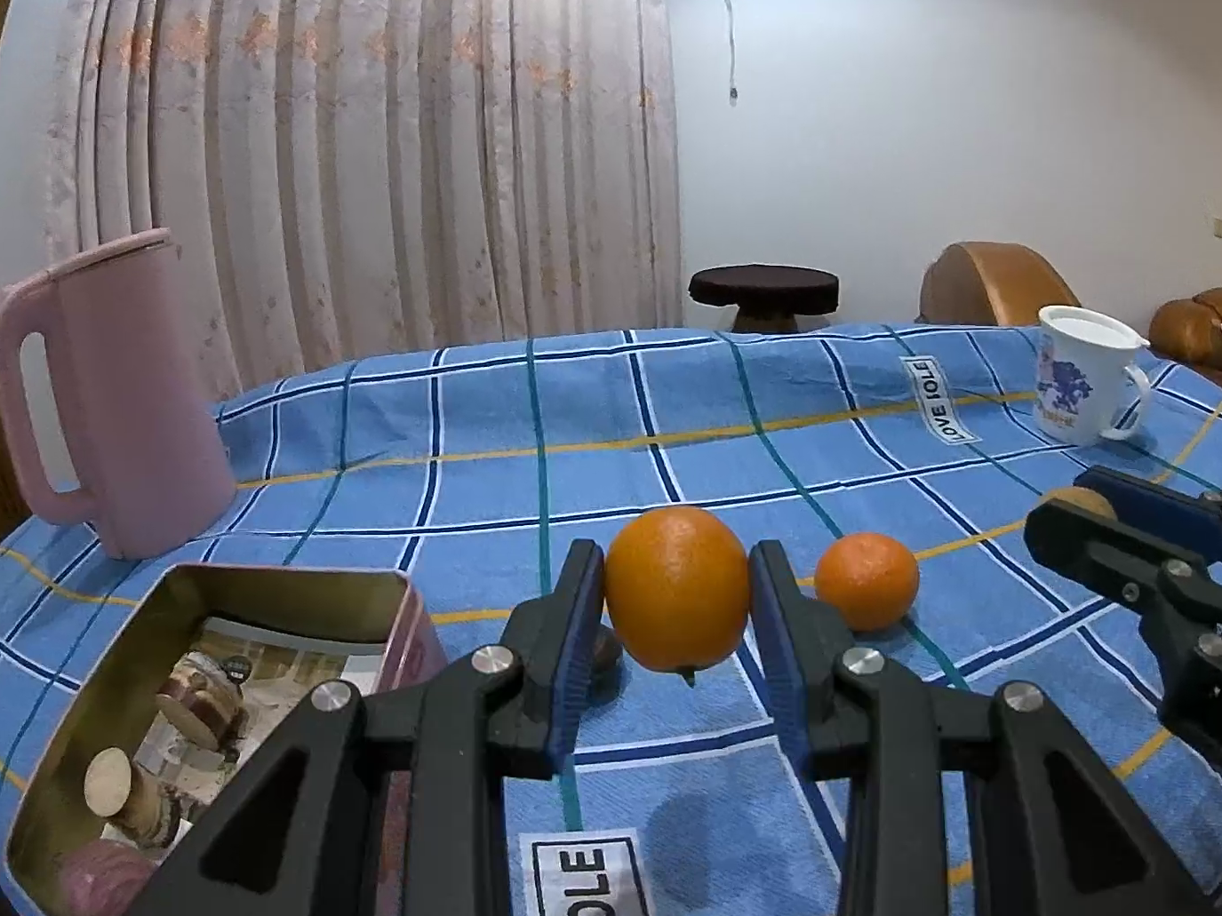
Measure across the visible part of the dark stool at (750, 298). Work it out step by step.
Real size ≈ 58.3 cm
Endpoints: (691, 298), (838, 298)
Size in the image = 838 - 691 = 147 px
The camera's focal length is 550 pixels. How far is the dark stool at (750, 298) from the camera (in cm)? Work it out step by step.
Distance from the camera = focal length * real size / size in the image = 550 * 58.3 / 147 = 218.1 cm
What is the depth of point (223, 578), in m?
0.184
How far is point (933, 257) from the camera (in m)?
2.281
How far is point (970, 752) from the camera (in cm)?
6.1
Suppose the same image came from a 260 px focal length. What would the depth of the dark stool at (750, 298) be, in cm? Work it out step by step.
Distance from the camera = focal length * real size / size in the image = 260 * 58.3 / 147 = 103.1 cm
